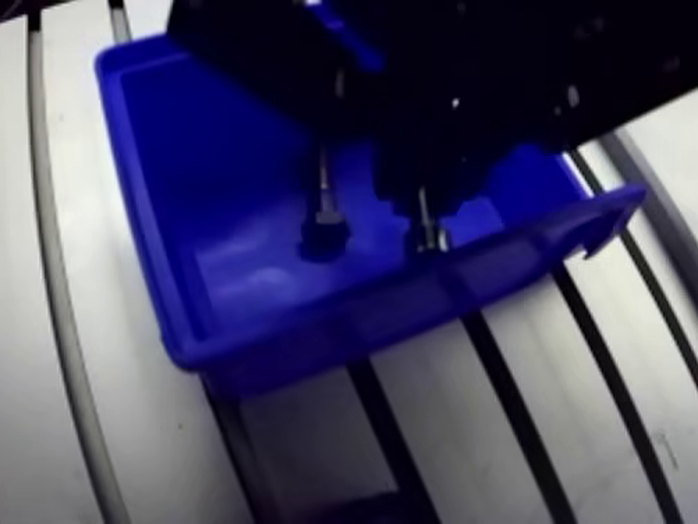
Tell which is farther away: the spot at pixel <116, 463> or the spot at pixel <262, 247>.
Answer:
spot at pixel <262, 247>
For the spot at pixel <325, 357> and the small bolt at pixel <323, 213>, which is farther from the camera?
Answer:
small bolt at pixel <323, 213>
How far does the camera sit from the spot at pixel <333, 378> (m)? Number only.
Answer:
0.187
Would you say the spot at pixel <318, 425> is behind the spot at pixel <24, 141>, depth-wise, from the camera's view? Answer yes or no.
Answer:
No.
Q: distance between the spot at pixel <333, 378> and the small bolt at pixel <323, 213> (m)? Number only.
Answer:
0.059
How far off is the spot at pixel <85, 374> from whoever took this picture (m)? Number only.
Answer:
0.173
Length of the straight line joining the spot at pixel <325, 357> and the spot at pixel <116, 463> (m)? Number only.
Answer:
0.082
